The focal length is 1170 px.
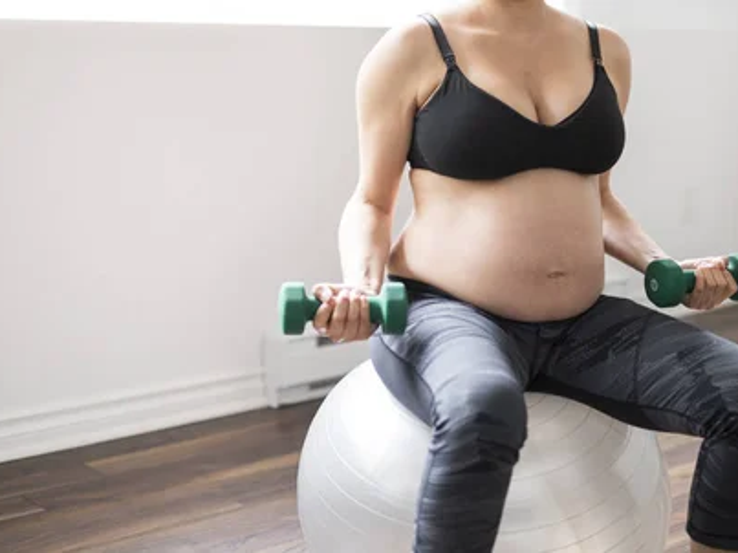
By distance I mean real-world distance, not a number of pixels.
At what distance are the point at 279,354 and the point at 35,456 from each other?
0.51 metres

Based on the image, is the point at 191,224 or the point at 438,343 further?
the point at 191,224

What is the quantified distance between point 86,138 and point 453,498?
1.20m

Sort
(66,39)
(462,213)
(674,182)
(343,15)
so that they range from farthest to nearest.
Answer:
(674,182) > (343,15) > (66,39) > (462,213)

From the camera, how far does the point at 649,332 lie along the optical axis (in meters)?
1.47

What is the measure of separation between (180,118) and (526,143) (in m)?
0.95

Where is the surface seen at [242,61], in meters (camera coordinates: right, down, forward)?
(-0.24, -0.42, 2.27)

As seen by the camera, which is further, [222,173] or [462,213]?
[222,173]

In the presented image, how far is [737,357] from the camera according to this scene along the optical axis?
140cm

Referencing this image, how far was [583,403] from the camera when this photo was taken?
1468 millimetres

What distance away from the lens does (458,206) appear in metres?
1.51

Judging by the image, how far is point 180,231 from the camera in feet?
7.46

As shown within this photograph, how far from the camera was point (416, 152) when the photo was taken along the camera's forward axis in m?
1.53

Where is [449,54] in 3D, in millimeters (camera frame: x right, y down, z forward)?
(104, -287, 1503)

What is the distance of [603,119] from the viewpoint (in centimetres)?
152

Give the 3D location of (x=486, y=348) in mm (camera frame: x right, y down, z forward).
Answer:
(136, 84, 1355)

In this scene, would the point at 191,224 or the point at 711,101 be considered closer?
the point at 191,224

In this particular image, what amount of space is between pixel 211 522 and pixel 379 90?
0.81m

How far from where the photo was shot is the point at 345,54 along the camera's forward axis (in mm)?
2388

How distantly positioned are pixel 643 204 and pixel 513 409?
6.03ft

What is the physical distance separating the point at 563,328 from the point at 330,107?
3.37 feet

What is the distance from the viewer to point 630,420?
1.44 meters

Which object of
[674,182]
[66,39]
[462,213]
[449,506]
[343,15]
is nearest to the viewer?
[449,506]
